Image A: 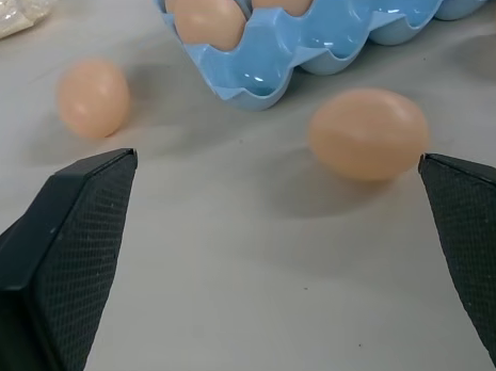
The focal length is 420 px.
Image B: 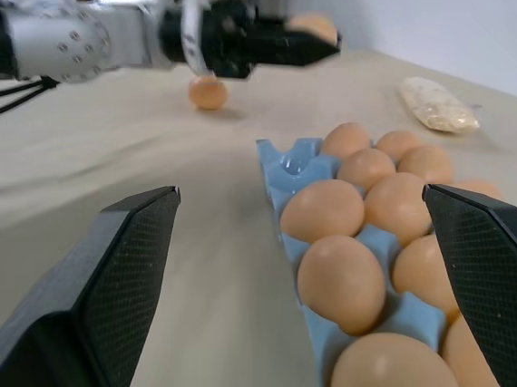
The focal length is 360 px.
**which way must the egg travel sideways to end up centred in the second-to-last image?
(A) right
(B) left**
B

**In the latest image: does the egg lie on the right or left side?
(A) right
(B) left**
A

